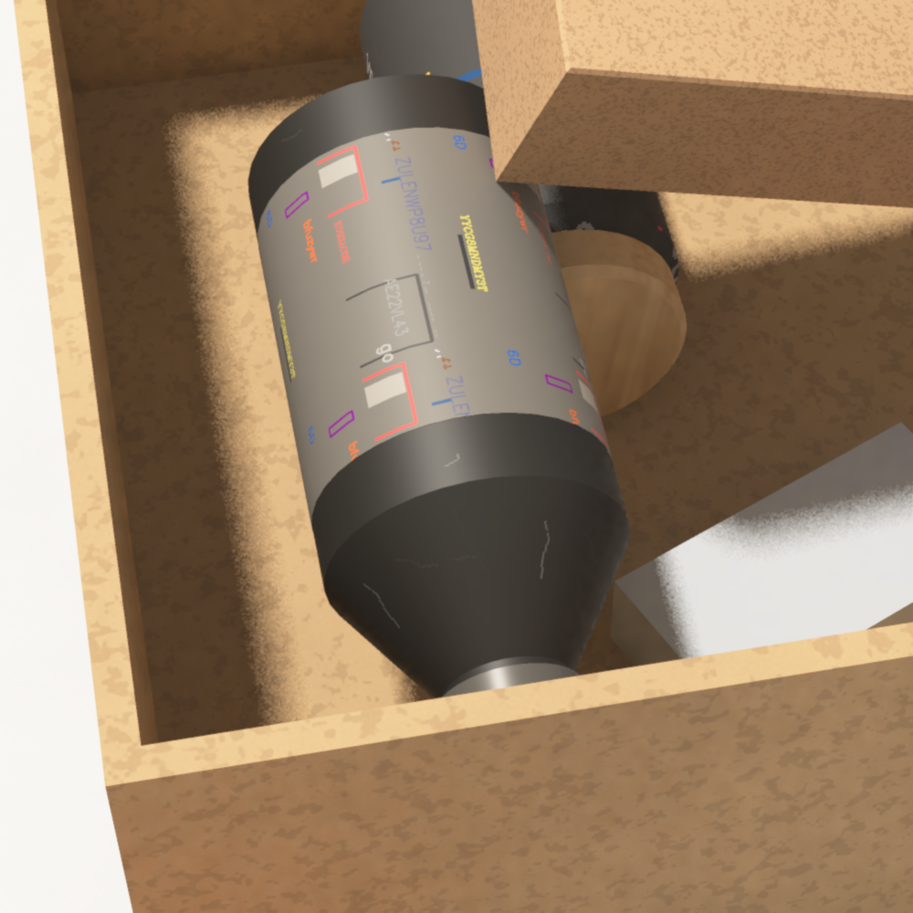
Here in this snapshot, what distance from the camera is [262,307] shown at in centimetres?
64.3

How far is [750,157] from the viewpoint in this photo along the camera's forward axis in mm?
530

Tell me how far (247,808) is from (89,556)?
0.178 ft

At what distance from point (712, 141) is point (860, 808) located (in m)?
0.141

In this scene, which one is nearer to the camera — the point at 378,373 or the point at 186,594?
the point at 378,373

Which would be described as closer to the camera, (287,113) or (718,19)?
(718,19)

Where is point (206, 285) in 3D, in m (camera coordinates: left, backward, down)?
(0.064, -0.648, -0.044)

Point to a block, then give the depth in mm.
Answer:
[783, 564], 565 mm

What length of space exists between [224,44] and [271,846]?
304 millimetres

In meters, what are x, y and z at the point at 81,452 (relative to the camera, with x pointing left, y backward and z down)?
(0.069, -0.465, -0.001)

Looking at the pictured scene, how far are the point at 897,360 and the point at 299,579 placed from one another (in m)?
0.162

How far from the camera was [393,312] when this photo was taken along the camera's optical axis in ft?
1.653

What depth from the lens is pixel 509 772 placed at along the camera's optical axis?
0.442 m

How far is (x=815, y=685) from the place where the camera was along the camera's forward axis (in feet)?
1.437

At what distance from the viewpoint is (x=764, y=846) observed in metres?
0.481

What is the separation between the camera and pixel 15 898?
1.779 feet

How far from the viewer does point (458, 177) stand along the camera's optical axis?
0.523 meters

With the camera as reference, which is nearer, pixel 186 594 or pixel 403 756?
pixel 403 756
